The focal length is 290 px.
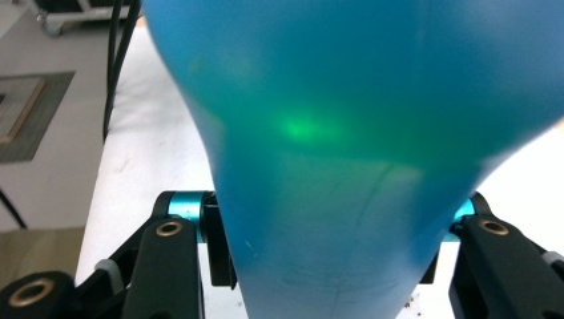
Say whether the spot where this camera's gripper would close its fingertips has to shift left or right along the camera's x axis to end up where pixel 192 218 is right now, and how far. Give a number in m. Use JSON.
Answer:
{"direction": "left", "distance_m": 0.034}

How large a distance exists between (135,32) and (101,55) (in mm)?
1488

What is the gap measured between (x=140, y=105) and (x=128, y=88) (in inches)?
1.67

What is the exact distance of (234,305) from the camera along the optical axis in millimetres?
209

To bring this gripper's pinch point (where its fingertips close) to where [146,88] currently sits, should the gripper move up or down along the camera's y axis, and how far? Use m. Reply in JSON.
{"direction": "up", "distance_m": 0.098}

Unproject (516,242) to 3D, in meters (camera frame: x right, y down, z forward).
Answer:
(0.052, 0.019, 0.064)

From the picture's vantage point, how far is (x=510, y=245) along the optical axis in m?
0.063

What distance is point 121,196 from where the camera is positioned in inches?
10.56

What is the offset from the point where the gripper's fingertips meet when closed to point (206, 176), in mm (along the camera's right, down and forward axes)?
(-82, 10, 171)

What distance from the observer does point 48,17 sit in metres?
1.667

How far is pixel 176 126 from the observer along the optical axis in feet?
1.074

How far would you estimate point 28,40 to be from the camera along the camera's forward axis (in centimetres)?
174.1

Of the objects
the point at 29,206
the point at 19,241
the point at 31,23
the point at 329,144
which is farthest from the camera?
the point at 31,23

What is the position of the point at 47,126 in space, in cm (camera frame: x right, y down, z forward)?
(-104.9, -14.4, 128.3)

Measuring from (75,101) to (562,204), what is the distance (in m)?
1.724

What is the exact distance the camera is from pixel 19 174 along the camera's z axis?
1116 mm

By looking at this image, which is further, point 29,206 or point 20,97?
point 20,97

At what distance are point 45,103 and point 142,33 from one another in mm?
1296

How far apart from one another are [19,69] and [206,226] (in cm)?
208.1

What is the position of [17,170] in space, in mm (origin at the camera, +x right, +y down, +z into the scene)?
(-1036, 46, 1128)

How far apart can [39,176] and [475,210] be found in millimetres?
1431

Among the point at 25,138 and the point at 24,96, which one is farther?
the point at 24,96

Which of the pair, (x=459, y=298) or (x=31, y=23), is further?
(x=31, y=23)

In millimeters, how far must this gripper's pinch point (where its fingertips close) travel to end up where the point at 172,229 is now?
56

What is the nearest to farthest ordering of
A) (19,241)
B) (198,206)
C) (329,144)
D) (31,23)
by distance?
(329,144), (198,206), (19,241), (31,23)

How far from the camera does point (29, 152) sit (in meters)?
1.186

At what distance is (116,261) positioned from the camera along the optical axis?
6.8 cm
